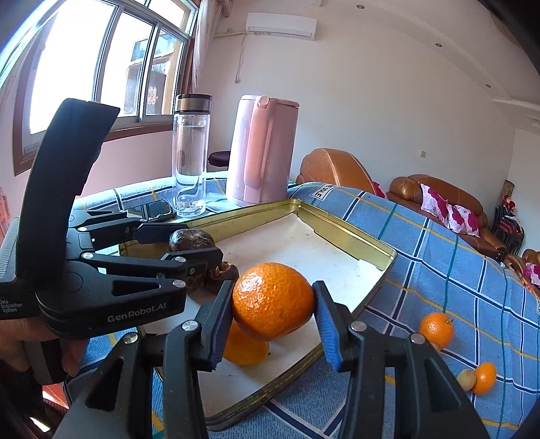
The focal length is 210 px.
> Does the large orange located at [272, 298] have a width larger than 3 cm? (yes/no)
yes
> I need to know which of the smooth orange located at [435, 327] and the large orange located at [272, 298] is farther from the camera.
the smooth orange
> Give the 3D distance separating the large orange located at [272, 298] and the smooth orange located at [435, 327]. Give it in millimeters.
around 196 mm
